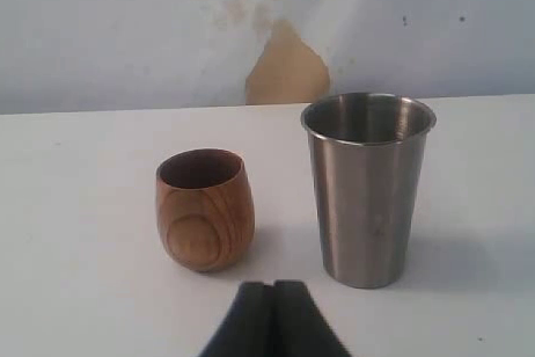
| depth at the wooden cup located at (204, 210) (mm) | 381 |
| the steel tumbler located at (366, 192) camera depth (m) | 0.355 |
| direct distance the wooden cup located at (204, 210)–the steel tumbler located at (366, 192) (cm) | 10.8 |
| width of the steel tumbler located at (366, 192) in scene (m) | 0.069 |
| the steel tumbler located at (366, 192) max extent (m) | 0.133 |
